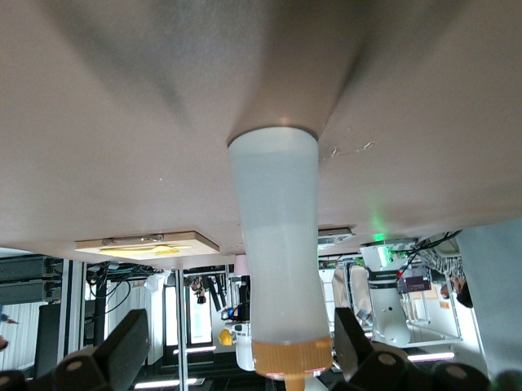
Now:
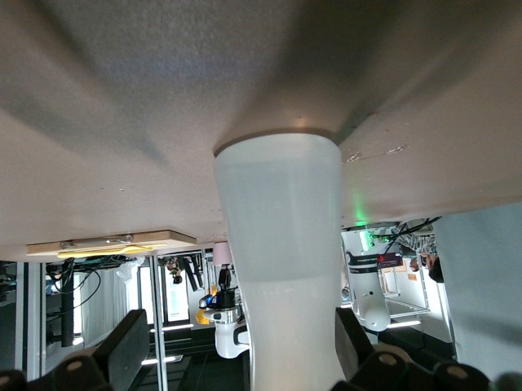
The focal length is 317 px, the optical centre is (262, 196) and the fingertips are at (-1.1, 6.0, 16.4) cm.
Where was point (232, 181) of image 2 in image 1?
[240, 171]
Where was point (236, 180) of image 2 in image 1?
[242, 170]
